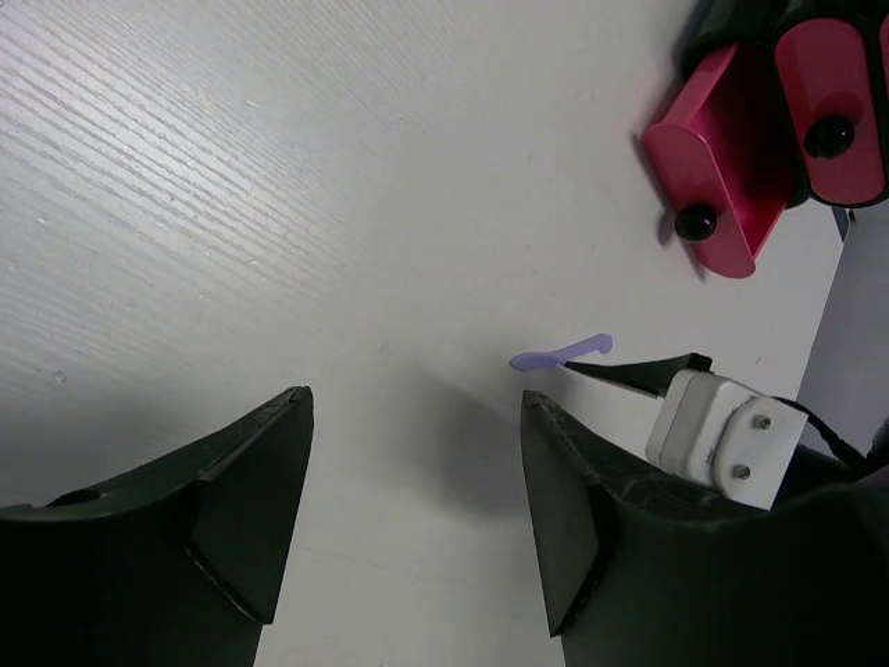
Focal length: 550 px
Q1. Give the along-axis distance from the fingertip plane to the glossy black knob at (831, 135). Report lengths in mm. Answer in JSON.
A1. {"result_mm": 283}

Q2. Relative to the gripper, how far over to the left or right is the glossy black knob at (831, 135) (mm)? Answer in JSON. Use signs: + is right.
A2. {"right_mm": 292}

